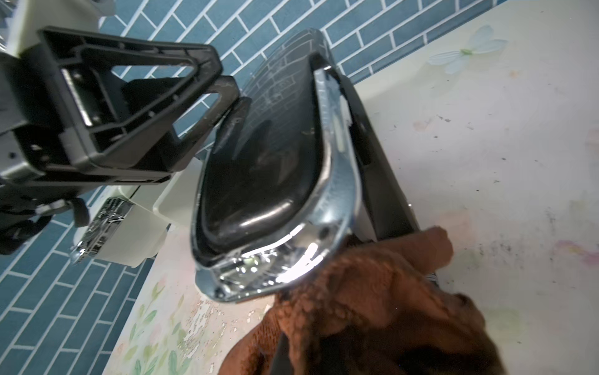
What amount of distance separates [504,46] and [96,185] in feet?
1.825

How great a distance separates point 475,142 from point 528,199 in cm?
9.7

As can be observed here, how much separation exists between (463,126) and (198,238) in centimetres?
37.8

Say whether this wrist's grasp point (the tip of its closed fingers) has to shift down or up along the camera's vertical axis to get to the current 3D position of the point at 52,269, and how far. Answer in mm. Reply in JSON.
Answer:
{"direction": "down", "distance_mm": 122}

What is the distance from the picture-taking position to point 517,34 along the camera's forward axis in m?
0.344

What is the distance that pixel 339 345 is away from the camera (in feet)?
0.231

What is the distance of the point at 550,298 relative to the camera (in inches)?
7.34

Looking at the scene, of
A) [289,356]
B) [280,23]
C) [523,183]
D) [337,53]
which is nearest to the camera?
[289,356]

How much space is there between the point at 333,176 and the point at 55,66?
13.1 cm

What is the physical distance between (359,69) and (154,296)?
0.772 m

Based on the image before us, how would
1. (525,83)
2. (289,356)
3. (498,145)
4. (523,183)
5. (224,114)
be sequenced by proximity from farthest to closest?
(525,83), (498,145), (523,183), (224,114), (289,356)

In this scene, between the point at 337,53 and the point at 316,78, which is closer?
the point at 316,78

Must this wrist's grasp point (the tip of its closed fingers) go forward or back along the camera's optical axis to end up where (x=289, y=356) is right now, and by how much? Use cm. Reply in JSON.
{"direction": "back", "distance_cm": 3.0}

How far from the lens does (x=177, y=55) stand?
0.118 meters

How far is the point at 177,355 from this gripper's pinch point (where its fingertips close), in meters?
0.459

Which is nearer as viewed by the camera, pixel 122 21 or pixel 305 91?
pixel 305 91

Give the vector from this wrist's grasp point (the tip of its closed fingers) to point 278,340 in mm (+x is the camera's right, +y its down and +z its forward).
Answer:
(-9, -3, -22)

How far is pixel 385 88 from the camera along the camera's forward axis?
46.2 centimetres

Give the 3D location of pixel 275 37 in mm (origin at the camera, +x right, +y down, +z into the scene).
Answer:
(-63, -353, 505)

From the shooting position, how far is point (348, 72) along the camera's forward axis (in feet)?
1.810

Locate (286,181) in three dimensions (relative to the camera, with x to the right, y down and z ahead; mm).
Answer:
(-6, -5, 84)

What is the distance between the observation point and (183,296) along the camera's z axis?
0.487 meters

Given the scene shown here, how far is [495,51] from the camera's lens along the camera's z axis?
1.152 feet

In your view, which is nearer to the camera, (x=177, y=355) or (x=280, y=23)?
(x=177, y=355)

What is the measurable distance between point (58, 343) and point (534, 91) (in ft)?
3.395

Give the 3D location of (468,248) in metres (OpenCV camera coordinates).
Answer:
(0.188, 0.056, 0.237)

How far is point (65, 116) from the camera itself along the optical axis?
96 mm
